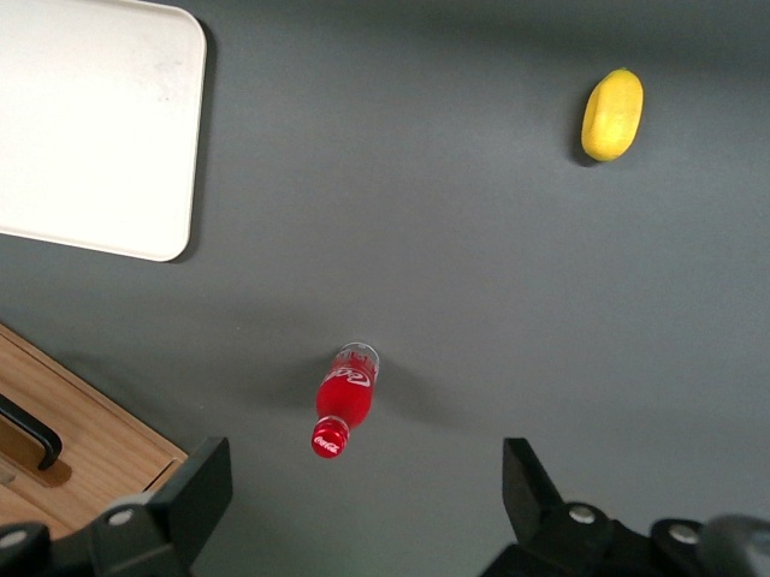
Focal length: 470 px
<question>In terms of the image's left and right, which way does the red bottle go to reach the white tray at (x=102, y=75)?</question>
<answer>left</answer>
<question>Estimate the width of the red cap at (x=330, y=433): is it above 5 cm?</question>
<answer>no</answer>
<question>If the white tray at (x=102, y=75) stays put, which way does the red cap at (x=330, y=433) go to reach it, right or left?</question>
<answer>left</answer>
<question>When the white tray at (x=102, y=75) is moved to the red cap at (x=330, y=433), is the motion up or down in the image?</question>
<answer>down</answer>
<question>To be placed on the red bottle, does the white tray at (x=102, y=75) have to go down or up in the frame?</question>
<answer>down</answer>
